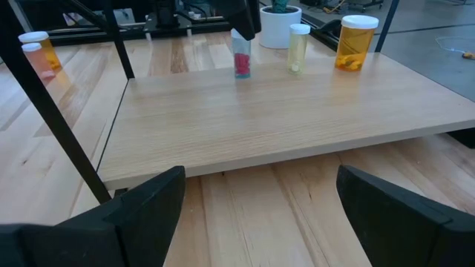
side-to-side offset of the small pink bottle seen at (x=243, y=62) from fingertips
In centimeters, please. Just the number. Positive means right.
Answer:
-0.6
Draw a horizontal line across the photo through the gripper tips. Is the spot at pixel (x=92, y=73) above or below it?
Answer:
Above.
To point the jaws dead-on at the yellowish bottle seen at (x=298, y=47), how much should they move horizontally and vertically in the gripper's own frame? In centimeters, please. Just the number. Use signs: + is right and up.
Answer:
+7.4, +5.1
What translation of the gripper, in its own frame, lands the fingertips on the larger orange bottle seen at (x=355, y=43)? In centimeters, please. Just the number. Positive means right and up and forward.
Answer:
+15.6, +5.8, +27.3
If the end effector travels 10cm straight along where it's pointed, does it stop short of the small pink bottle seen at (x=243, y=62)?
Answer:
Yes.
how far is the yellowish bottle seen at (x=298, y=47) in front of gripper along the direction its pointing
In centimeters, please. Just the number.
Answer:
27.0
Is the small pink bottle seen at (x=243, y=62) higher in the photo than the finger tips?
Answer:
Yes.
